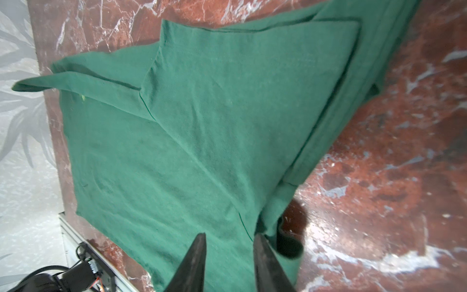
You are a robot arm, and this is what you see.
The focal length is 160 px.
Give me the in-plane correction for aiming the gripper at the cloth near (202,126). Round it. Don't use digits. Left two centimetres, then up three centimetres
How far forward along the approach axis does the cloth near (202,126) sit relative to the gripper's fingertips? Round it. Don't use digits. Ten centimetres
